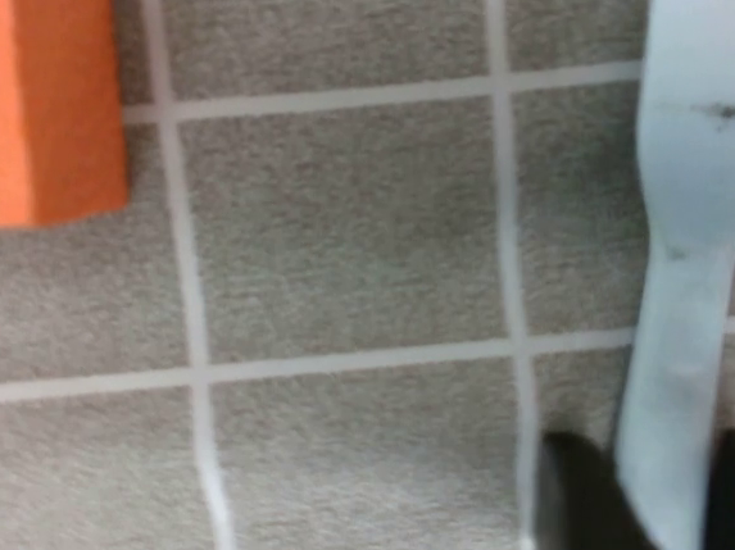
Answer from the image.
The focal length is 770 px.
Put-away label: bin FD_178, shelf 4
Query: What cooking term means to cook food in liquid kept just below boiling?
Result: Simmering
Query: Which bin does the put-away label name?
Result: FD_178
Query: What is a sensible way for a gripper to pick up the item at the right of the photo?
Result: Pinch its narrow part gently
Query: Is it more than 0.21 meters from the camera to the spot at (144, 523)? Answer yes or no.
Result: no
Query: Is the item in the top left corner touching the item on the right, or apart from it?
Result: It is apart from it, with a clear gap between them.
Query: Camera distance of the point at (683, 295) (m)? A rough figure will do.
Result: 0.12 meters
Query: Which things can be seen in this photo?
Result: Orange block, long pale object, grey gridded surface, dark gripper tips
